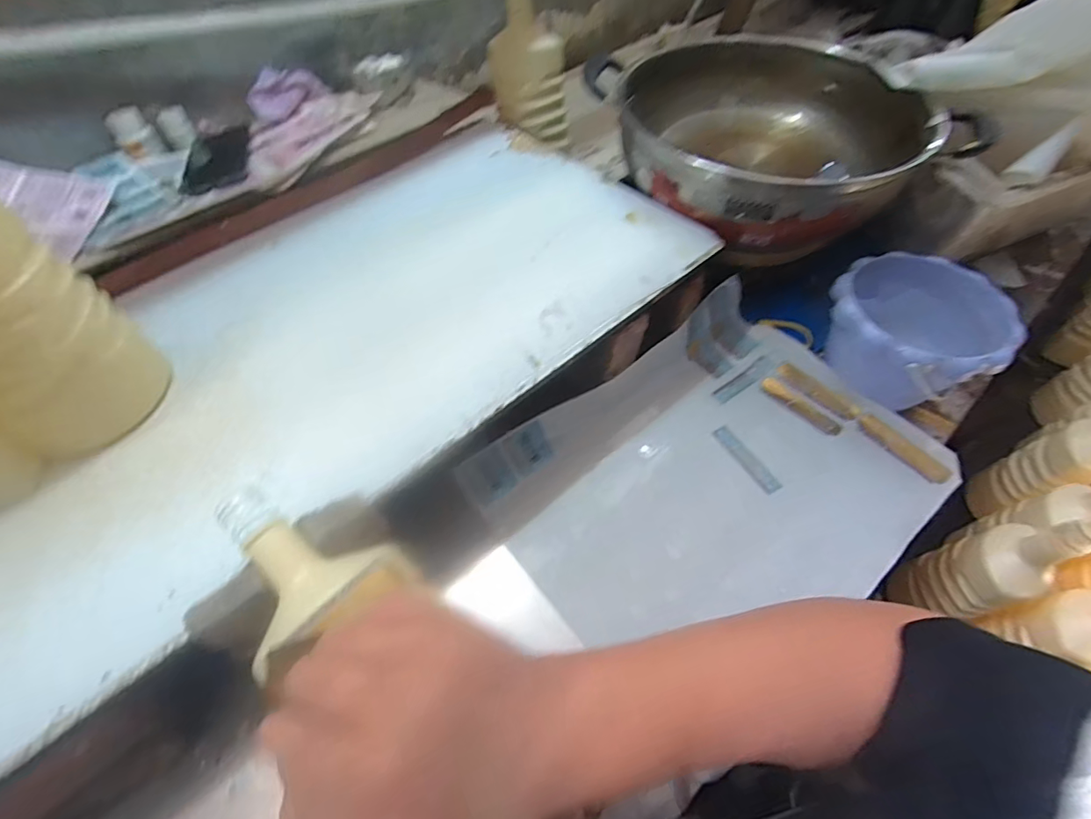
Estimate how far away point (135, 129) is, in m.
0.607
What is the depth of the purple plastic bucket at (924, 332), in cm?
52.0
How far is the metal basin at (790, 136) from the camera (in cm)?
56.4
